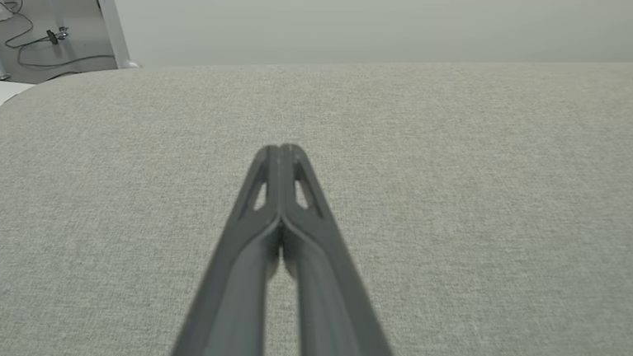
Depth check: which is nearer the camera, pixel column 610, row 342 or pixel column 47, row 41?
A) pixel column 47, row 41 B) pixel column 610, row 342
B) pixel column 610, row 342
Depth estimate for pixel column 527, row 44, please.
A) 666 mm B) 413 mm
A) 666 mm
Pixel column 568, row 29 or pixel column 205, row 146, which one's closer?
A) pixel column 568, row 29 B) pixel column 205, row 146
B) pixel column 205, row 146
Compare the depth of pixel column 506, row 124 and pixel column 626, row 182; which is closer to the camera?
A) pixel column 626, row 182 B) pixel column 506, row 124
A) pixel column 626, row 182
